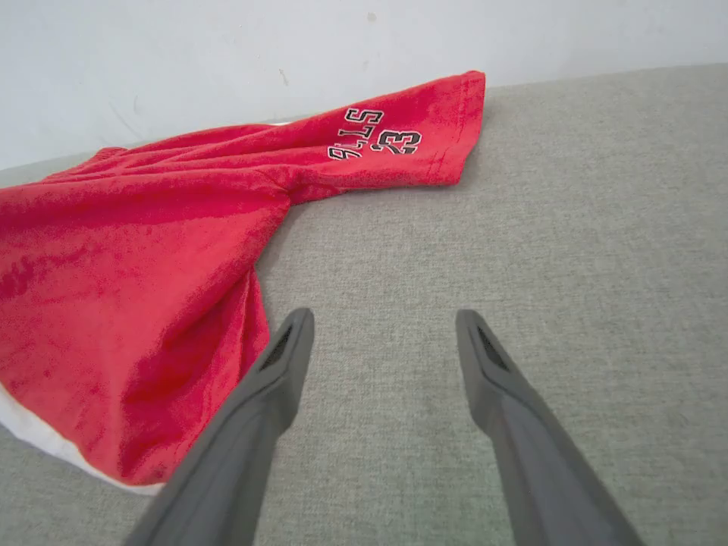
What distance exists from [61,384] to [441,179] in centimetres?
22.3

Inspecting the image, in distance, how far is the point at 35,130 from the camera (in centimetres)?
59.7

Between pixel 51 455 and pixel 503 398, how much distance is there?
19.9cm

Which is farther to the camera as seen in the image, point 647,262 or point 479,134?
point 479,134

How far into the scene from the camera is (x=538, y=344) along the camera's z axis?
0.151 metres

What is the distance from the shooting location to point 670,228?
0.578 ft

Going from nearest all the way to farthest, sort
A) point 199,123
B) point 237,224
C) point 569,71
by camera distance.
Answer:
point 237,224 < point 569,71 < point 199,123

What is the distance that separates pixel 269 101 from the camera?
0.518m

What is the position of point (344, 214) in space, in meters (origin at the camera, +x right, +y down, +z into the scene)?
(-0.012, -0.035, 0.228)

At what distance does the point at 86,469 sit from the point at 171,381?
0.050 meters

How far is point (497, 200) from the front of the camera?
8.37 inches

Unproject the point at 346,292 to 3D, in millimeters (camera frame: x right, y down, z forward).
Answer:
(-9, 10, 188)

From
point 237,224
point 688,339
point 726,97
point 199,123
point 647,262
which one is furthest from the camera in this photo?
point 199,123

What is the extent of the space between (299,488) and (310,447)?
15 mm

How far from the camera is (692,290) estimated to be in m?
0.153

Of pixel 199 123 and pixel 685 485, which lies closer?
pixel 685 485

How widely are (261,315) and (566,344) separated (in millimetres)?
137

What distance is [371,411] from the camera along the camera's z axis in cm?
14.9

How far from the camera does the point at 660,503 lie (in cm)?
11.2

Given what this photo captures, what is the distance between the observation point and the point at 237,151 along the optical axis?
27.0 cm

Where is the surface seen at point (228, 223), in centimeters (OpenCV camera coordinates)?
(-8.0, -2.9, 22.6)

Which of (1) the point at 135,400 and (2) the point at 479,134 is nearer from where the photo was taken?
(1) the point at 135,400

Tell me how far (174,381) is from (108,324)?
0.061 metres
